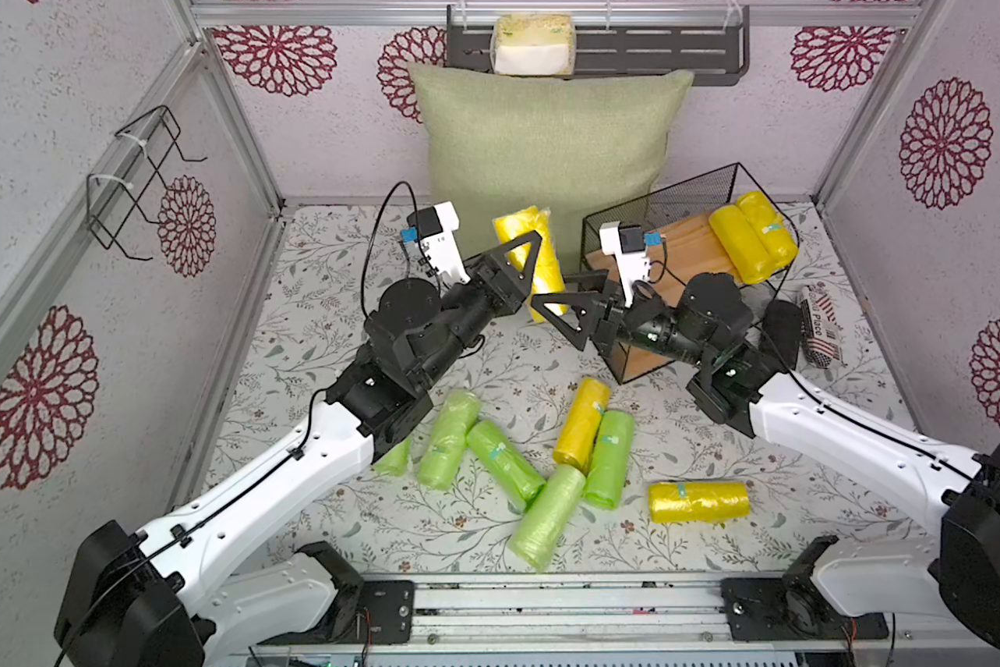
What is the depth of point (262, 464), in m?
0.479
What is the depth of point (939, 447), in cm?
47.1
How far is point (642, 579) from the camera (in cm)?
79.1
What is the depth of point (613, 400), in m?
0.943
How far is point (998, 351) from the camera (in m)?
0.834
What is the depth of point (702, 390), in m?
0.609
